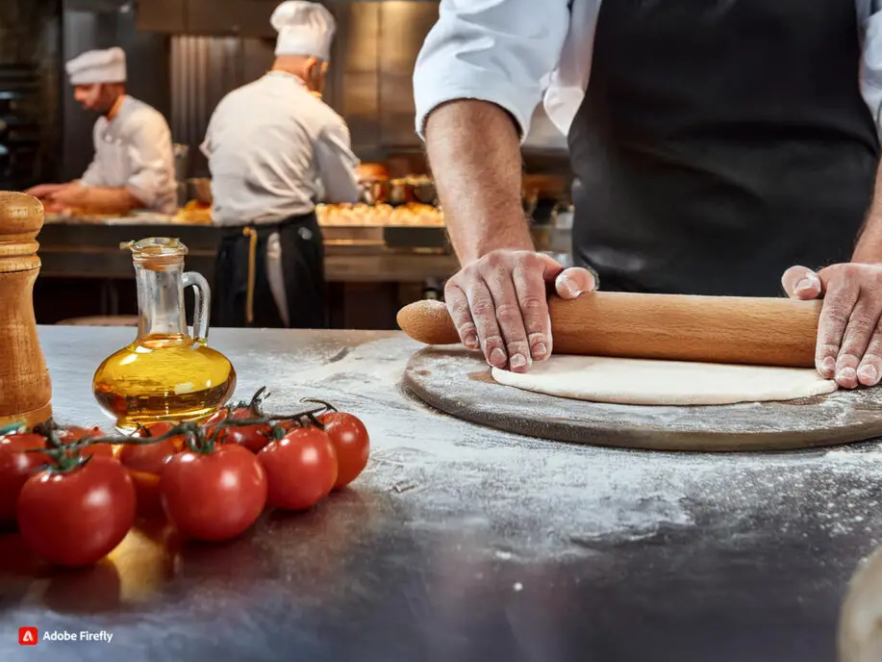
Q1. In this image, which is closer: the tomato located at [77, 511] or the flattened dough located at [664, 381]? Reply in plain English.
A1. The tomato is in front.

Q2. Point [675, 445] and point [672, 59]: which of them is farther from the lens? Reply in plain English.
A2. Looks like point [672, 59].

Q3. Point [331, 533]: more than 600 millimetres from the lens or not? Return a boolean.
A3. True

